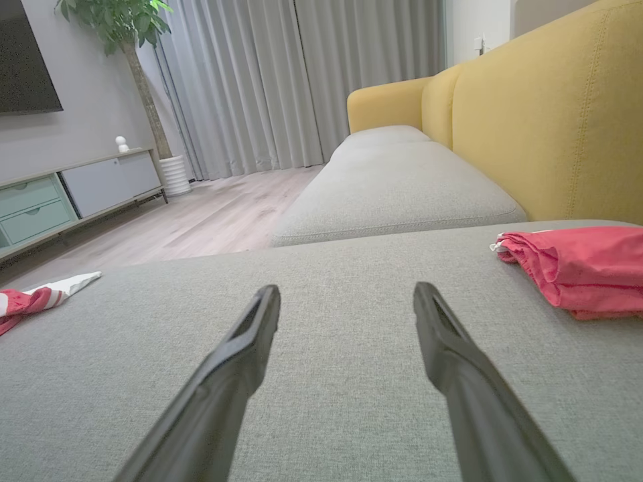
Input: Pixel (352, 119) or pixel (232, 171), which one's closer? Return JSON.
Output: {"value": "pixel (352, 119)"}
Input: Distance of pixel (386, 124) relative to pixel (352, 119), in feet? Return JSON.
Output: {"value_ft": 1}
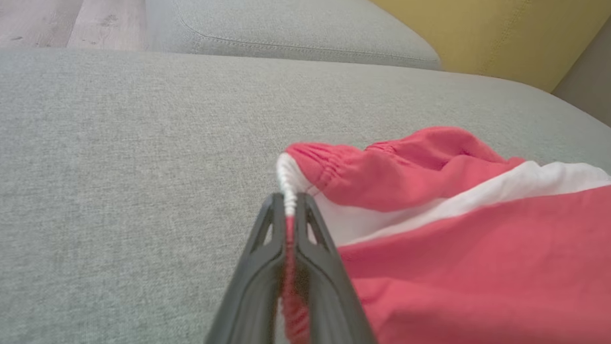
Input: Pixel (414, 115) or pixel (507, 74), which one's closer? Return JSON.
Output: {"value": "pixel (414, 115)"}
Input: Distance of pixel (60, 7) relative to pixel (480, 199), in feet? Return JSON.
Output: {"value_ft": 5}
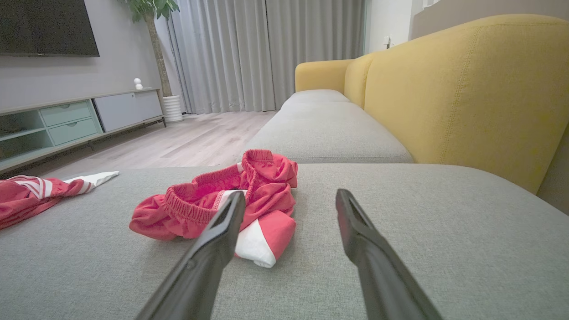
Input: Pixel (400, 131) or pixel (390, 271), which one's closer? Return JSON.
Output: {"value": "pixel (390, 271)"}
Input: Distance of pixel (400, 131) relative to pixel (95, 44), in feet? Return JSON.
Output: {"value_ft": 10}
